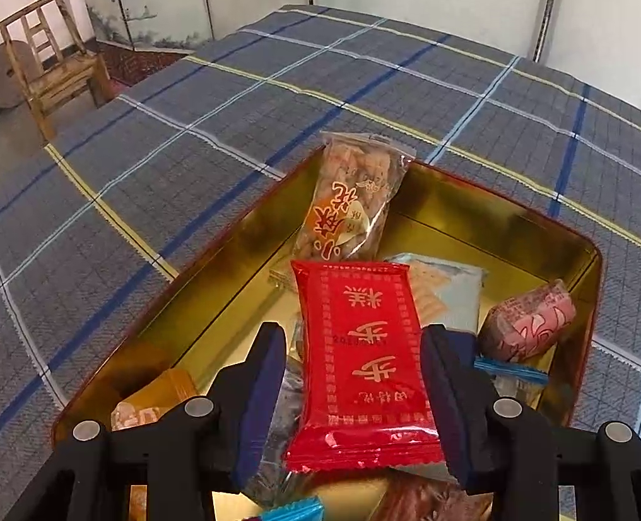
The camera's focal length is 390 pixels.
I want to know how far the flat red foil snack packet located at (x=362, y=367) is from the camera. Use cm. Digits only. 14.8
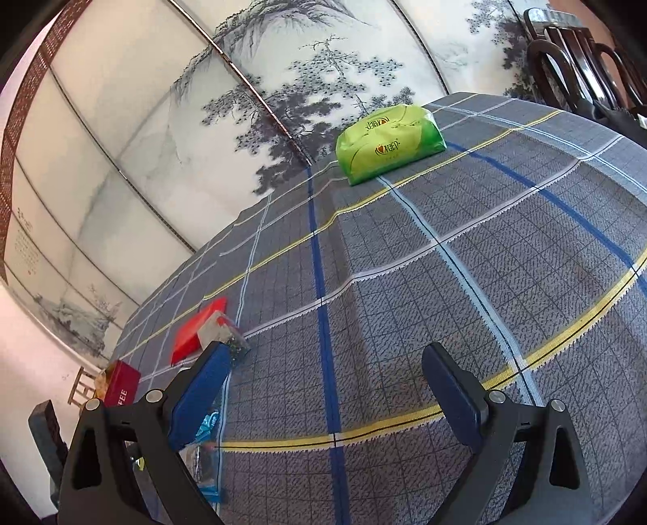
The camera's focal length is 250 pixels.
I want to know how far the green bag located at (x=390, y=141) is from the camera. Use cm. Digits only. 25.7
